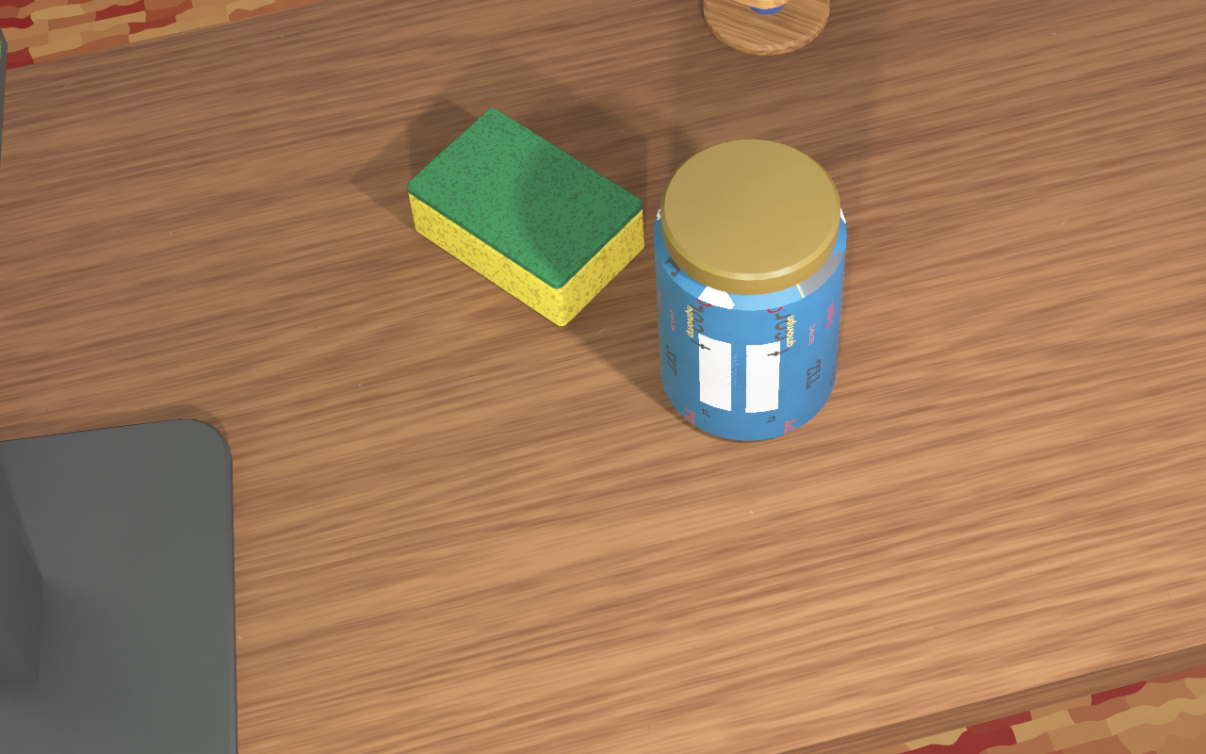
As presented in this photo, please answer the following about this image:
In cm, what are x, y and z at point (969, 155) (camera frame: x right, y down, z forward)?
(19.8, -11.9, 112.2)

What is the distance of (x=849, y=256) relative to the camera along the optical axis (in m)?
1.088

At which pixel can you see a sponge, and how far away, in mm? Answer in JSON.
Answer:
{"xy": [527, 216], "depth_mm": 1064}

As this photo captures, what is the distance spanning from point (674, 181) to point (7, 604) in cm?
35.4

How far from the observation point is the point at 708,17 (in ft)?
3.866

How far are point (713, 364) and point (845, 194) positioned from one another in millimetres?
184

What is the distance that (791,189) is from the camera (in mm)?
942

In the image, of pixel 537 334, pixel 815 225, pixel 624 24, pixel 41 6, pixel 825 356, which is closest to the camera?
pixel 815 225

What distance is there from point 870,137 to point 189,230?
372 millimetres

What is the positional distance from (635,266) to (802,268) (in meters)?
0.186

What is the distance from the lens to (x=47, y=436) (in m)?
1.038

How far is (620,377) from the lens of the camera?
3.454ft

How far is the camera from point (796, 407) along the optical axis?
100.7 cm

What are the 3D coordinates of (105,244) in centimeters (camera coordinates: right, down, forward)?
(-26.7, -7.1, 111.8)

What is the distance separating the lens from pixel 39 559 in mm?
999

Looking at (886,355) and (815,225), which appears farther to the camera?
(886,355)

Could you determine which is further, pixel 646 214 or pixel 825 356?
pixel 646 214

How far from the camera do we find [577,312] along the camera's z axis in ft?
3.520
